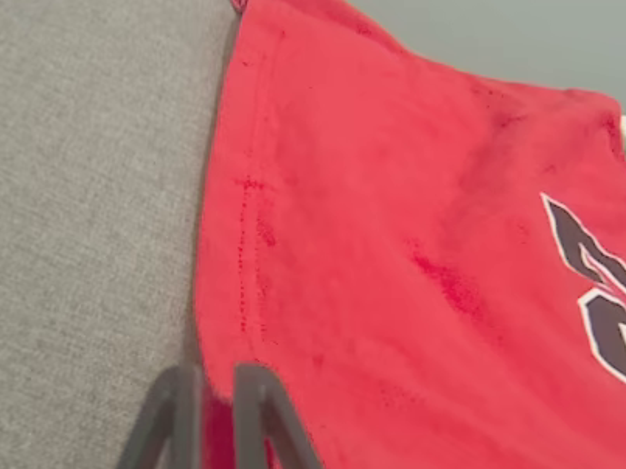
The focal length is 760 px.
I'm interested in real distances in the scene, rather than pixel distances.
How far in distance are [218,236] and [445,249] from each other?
0.280 ft

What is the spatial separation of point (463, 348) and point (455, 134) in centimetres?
14.1

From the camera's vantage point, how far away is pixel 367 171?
26.4cm

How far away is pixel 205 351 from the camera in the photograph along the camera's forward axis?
0.172 metres

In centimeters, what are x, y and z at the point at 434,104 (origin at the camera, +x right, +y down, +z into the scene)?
(5.1, -5.4, 33.9)

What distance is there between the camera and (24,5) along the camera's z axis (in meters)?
0.259

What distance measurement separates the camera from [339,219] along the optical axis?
0.231 metres

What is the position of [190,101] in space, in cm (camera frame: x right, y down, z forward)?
(-4.2, -4.4, 26.1)

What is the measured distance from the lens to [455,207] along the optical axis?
285 millimetres

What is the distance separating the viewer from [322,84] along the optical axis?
29.4 cm

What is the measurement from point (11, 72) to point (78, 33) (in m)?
0.041

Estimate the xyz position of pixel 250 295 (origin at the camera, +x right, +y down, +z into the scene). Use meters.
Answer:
(-0.016, 0.016, 0.192)

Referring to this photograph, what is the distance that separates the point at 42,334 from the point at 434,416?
0.310 feet

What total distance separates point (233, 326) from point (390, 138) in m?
0.137

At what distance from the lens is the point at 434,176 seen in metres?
0.294

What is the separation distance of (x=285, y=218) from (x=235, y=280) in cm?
3.6

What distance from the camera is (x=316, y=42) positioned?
1.052 ft

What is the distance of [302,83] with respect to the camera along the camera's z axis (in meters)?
0.289
